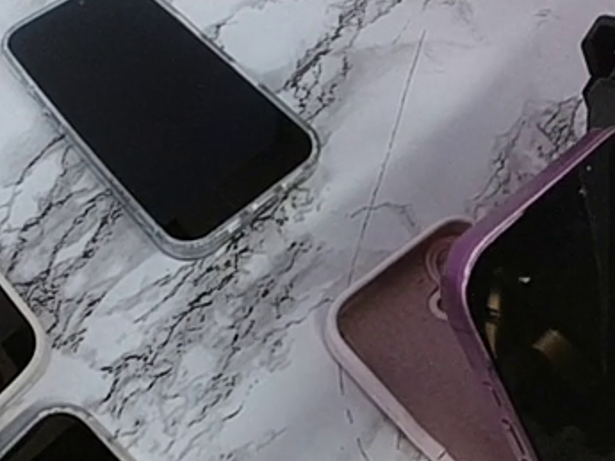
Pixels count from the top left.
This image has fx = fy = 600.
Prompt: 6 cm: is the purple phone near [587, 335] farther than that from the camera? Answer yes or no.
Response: Yes

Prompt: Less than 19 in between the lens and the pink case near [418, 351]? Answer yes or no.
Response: Yes

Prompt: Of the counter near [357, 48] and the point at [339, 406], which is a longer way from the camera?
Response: The counter near [357, 48]

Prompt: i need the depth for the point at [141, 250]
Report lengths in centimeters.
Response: 21.5 cm

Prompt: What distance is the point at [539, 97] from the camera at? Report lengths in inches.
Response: 10.8 in

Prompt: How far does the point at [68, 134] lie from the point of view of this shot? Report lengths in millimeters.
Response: 227 mm

